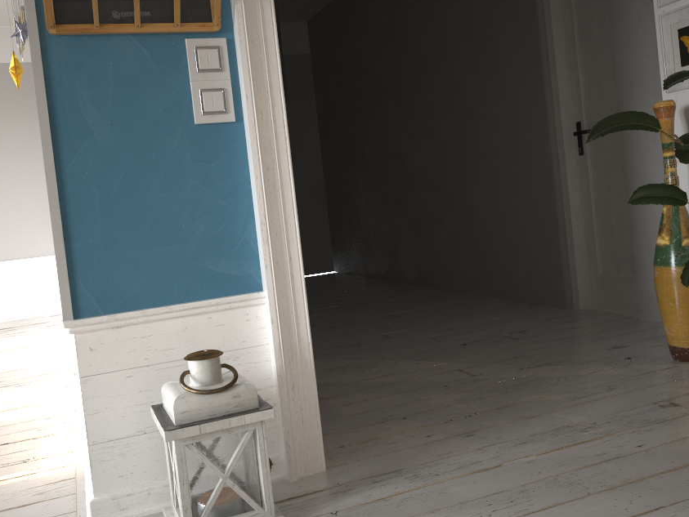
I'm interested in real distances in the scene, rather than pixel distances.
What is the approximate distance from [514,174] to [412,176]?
159 centimetres

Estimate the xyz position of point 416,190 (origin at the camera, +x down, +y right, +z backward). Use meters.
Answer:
(-0.60, 0.64, -6.37)

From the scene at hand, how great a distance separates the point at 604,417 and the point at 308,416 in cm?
104

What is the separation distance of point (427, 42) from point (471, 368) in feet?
10.8

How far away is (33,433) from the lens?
316 cm

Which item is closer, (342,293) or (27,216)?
(342,293)

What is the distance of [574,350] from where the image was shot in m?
3.52

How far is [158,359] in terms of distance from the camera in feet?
7.12

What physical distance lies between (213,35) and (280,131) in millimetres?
353

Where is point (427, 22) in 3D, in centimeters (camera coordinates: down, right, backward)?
(-192, 67, -577)

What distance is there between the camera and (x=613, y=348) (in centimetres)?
348

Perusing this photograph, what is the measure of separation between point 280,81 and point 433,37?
12.4ft

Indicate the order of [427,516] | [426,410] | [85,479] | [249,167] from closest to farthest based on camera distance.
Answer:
[427,516], [249,167], [85,479], [426,410]

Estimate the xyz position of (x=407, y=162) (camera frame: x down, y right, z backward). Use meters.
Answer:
(-0.87, 0.57, -6.46)

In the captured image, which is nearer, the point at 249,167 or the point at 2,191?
the point at 249,167

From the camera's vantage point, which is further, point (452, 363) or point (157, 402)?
point (452, 363)

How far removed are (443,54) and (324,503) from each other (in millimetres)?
4279

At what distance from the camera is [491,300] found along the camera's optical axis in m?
5.27

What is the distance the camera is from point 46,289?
7.62 meters

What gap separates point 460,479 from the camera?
215 cm

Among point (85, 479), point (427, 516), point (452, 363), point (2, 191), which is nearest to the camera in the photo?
point (427, 516)

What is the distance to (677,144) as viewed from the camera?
2.53 metres

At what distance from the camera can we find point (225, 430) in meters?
1.91
